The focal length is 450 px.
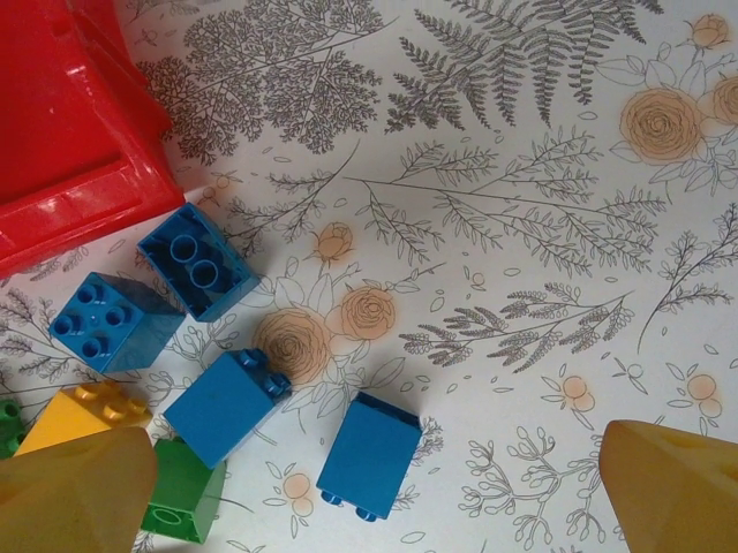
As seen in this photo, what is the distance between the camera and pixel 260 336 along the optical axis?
223 millimetres

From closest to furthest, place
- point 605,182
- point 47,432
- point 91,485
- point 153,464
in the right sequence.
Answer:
1. point 91,485
2. point 153,464
3. point 47,432
4. point 605,182

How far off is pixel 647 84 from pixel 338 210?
0.560 ft

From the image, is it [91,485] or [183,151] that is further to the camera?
[183,151]

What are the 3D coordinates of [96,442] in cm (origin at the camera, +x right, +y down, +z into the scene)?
(-5.1, 3.1, 8.2)

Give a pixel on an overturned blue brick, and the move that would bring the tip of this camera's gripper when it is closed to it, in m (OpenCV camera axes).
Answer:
(196, 274), offset (-0.083, -0.036, 0.116)

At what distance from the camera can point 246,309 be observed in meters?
0.23

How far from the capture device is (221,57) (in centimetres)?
24.5

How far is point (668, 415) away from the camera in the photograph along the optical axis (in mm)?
206

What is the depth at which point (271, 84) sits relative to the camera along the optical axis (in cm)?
24.1

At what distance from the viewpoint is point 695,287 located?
0.700 feet

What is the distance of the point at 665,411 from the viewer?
207mm

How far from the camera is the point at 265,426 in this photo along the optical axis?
0.22m

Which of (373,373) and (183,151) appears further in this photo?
(183,151)

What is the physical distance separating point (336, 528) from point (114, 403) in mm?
117

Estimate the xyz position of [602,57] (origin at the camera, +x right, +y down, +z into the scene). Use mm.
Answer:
(120, -114, 231)

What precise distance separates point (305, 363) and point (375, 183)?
0.10m

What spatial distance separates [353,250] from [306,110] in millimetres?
80
